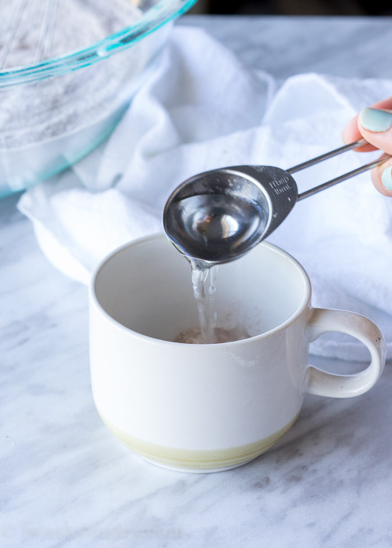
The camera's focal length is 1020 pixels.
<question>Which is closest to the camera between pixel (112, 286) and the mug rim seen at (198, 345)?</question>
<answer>mug rim seen at (198, 345)</answer>
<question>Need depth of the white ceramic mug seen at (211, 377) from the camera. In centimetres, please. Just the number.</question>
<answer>37.0</answer>
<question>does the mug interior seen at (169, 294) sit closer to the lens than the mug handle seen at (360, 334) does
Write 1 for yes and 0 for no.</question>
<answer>0</answer>
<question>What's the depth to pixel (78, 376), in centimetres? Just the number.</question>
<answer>46.9</answer>
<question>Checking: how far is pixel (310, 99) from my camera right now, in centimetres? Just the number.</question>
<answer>60.0</answer>
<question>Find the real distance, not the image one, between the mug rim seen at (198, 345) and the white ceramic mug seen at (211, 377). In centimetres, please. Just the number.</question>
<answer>1.4</answer>
